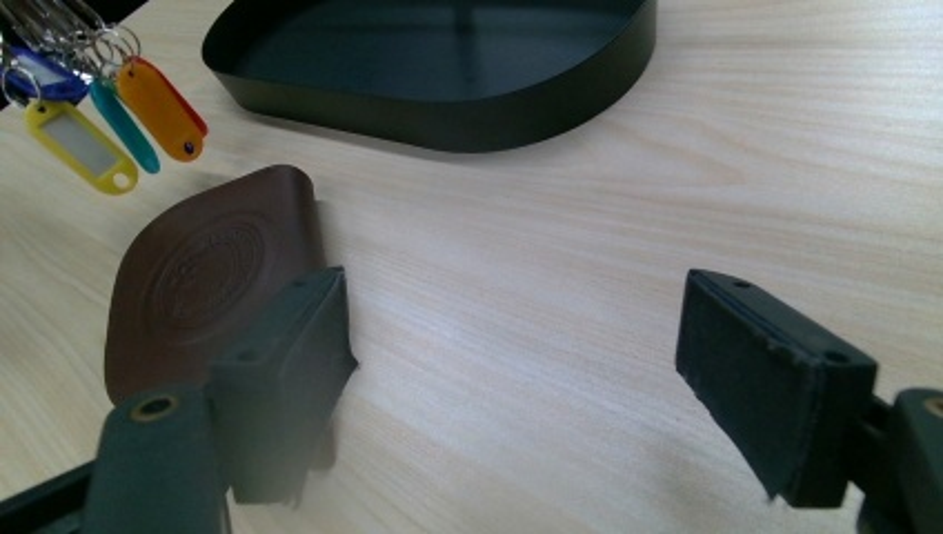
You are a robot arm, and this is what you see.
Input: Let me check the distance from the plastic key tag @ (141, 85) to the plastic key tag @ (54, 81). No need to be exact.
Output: 3 cm
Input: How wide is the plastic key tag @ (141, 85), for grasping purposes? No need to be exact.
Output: 2 cm
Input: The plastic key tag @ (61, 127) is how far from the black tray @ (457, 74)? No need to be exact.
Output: 19 cm
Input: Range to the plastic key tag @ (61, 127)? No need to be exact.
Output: 22 cm
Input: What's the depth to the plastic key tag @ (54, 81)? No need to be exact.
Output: 21 cm
